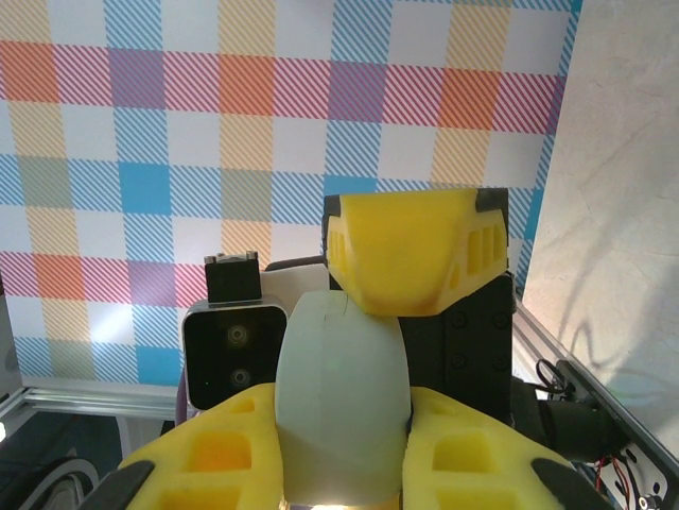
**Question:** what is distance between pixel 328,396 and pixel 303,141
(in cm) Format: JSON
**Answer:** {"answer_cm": 64.0}

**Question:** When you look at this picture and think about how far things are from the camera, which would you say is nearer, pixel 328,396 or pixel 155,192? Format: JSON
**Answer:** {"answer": "pixel 328,396"}

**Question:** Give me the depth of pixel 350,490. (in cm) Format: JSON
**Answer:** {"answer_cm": 7.4}

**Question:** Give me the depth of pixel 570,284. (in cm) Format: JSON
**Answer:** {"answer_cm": 53.8}

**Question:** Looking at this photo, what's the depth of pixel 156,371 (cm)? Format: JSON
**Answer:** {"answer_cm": 81.5}

